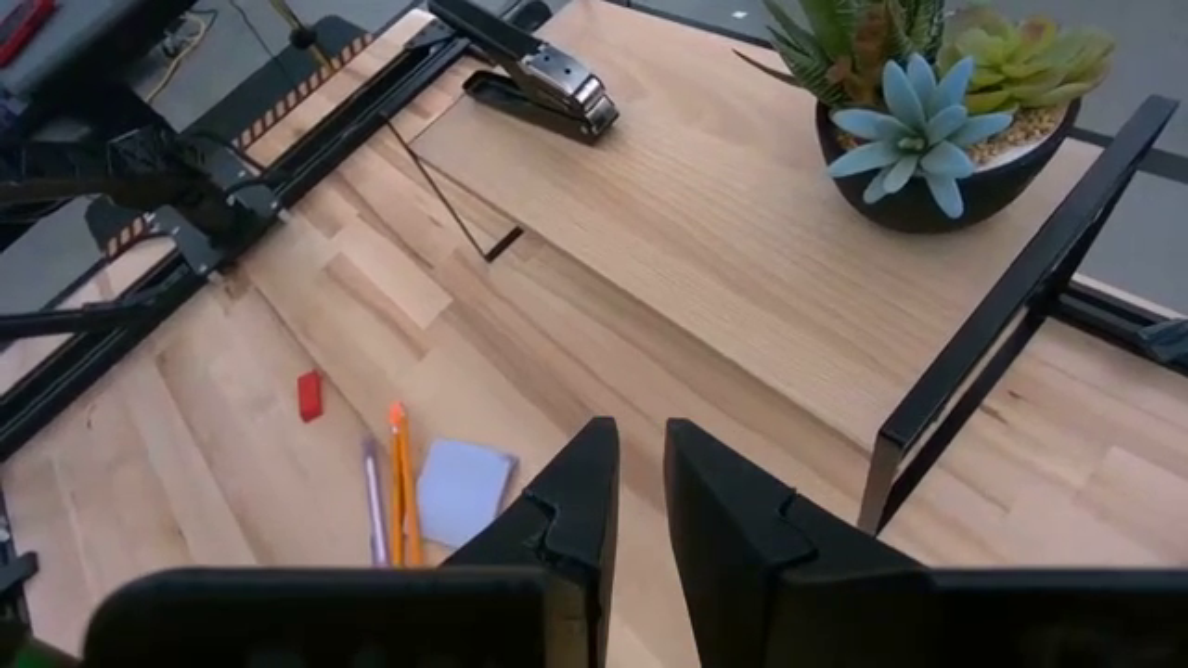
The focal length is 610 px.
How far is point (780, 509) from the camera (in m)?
0.071
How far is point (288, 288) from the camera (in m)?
0.661
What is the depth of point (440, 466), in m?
0.478
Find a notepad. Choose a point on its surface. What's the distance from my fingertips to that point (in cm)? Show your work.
Where the fingertips would meet: at (648, 442), depth ≈ 10.9 cm
Notepad: at (464, 479), depth ≈ 46.7 cm
Forward = object depth - fingertip depth = 46.7 - 10.9 = 35.8 cm
Right of the fingertips ≈ -10.7 cm
Down from the fingertips ≈ 9.0 cm
Distance = √(forward² + right² + down²) = √(35.8² + (-10.7)² + 9.0²) = 38.4 cm
